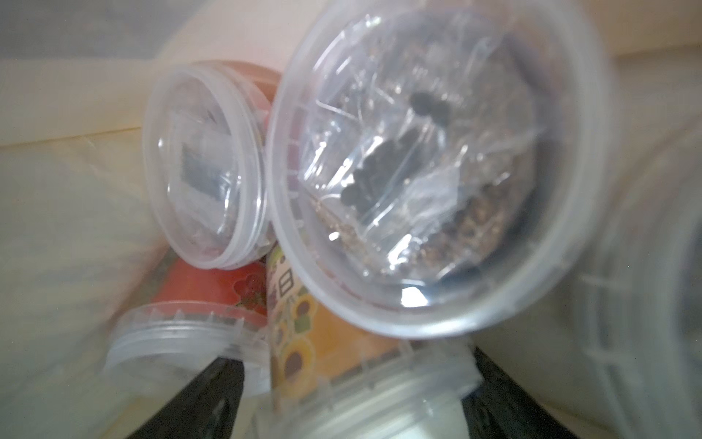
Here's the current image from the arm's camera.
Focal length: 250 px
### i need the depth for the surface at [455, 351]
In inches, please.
2.5 in.

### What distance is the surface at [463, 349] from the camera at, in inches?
2.7 in.

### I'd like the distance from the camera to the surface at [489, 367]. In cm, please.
7.9 cm.

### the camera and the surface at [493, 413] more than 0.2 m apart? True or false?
False.

